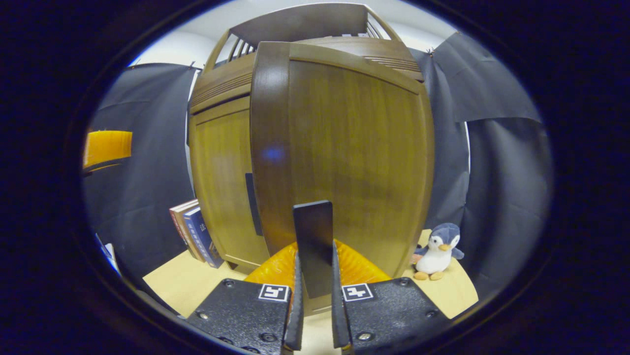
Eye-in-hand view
[request] What depth does the camera see point <320, 283> at? In inches, please. No need to be exact. Digits only.
[reply] 5
[request] Which is nearest the camera out of point <232, 224> and point <211, 129>?
[reply] point <211, 129>
[request] What's the spatial distance between point <280, 179> and point <320, 283>? In inches, please. No need to be exact. Digits only.
[reply] 5
[request] What's the distance to point <233, 171> from the camera position? In inches, please. No need to be exact. Digits only.
[reply] 12
[request] Give me the depth of point <250, 219>. In inches, please. No need to be exact. Digits only.
[reply] 14
[request] Depth to point <280, 179>, please. In inches, please. No need to be exact. Digits only.
[reply] 5
[request] Point <233, 171> from point <250, 219>, distance? In inches, please. No need to be exact. Digits only.
[reply] 5
